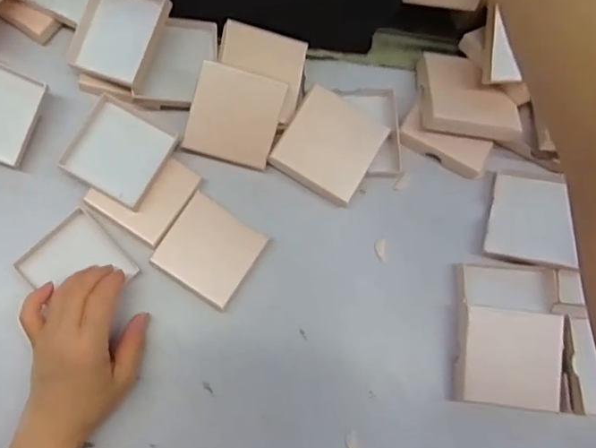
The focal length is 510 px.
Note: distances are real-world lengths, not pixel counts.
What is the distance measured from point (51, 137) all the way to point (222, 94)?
0.513 feet

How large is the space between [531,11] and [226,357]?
31.3 centimetres

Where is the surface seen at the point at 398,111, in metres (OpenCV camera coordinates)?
(0.086, -0.100, 0.484)

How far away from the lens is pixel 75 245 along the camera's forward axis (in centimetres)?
39.6

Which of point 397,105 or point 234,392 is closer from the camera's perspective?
point 234,392

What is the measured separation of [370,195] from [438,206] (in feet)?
0.193

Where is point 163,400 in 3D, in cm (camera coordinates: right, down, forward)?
(-10.9, 14.4, 39.2)

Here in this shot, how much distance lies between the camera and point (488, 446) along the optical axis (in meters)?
0.433

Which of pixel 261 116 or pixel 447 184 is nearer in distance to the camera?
pixel 261 116

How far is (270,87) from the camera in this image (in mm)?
430

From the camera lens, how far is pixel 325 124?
0.451 m

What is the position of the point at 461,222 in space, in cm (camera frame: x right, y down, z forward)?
(13.8, 0.0, 47.5)

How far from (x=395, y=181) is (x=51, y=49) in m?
0.334

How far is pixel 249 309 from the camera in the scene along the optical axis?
0.424 metres

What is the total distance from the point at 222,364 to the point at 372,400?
130mm

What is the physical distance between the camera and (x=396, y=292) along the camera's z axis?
0.460 meters

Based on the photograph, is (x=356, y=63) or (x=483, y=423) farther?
(x=356, y=63)

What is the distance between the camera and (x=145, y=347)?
0.391 metres

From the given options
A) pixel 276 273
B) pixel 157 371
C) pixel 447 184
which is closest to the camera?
pixel 157 371

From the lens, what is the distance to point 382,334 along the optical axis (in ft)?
1.480

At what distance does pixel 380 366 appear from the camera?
17.49 inches

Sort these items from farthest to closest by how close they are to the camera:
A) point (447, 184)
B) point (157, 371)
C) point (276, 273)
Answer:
point (447, 184) → point (276, 273) → point (157, 371)

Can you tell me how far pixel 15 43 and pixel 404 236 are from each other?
390mm
